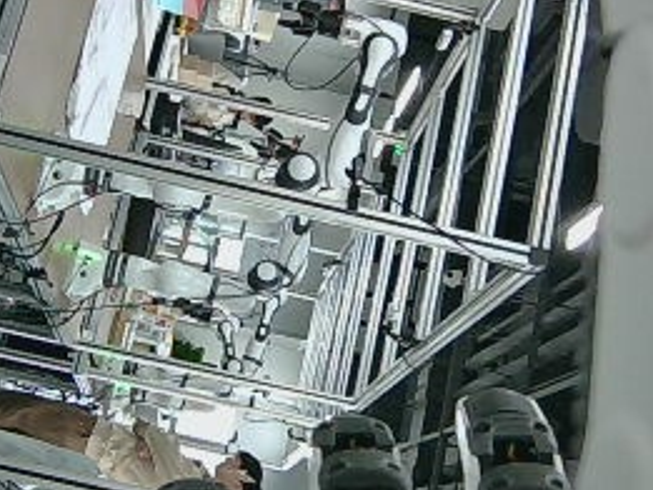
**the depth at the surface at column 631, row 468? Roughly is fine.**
Roughly 0.10 meters

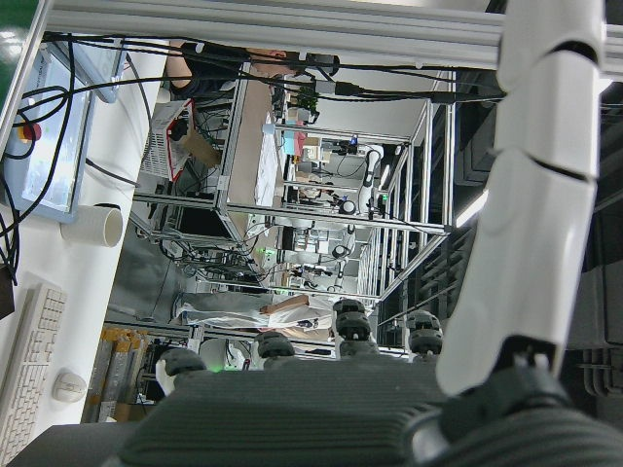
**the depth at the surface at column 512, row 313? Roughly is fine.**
Roughly 0.14 meters

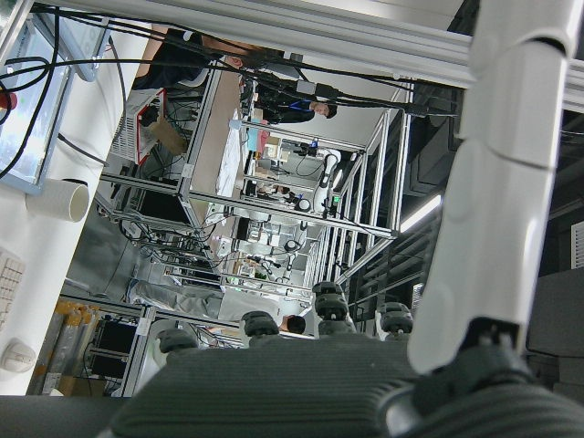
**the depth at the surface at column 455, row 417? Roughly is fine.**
Roughly 0.09 meters

